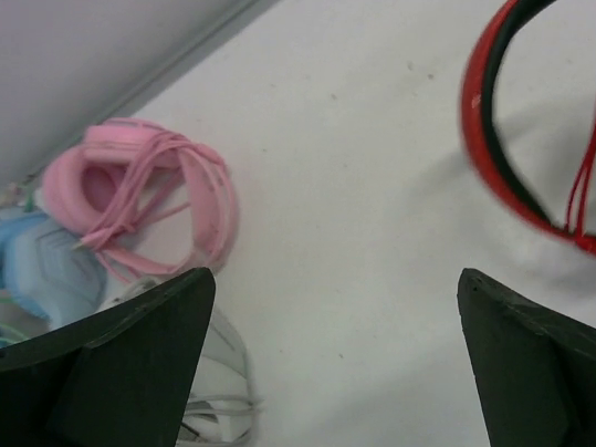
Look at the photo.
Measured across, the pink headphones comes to 19.6 cm.
